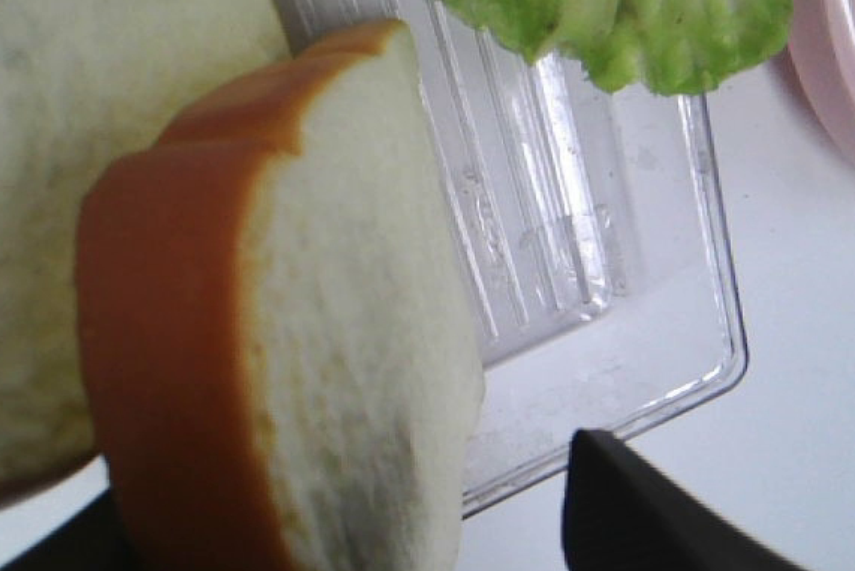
quick check: the bread at 48,69 left or right of the tool tip
Left.
So how far away from us is the bread at 48,69 in this picture, in cm?
10cm.
how far up or down should you move the gripper, in its own frame, to line up on the bread at 48,69, in cm?
Up: 6cm.
